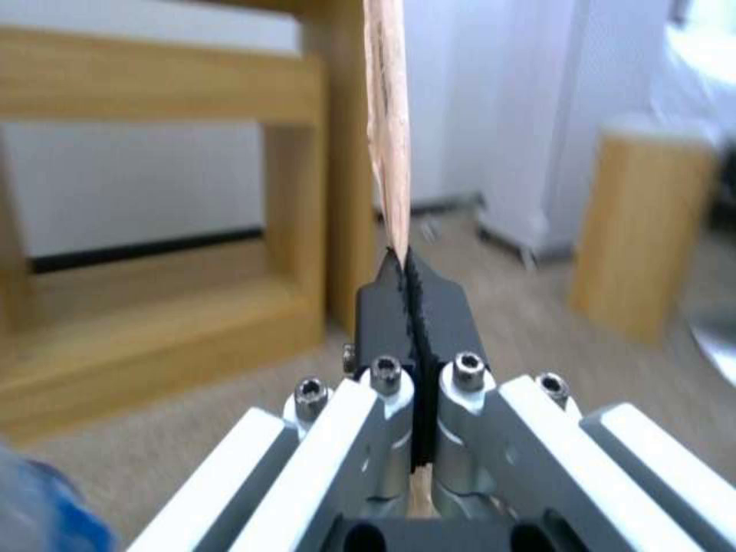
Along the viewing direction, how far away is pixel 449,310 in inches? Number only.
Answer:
4.3
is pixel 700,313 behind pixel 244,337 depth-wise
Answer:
yep
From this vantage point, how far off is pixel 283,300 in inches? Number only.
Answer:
32.0
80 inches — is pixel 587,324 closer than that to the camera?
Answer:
yep
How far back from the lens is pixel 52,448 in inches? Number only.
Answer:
23.0
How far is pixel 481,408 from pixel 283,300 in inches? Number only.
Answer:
30.0
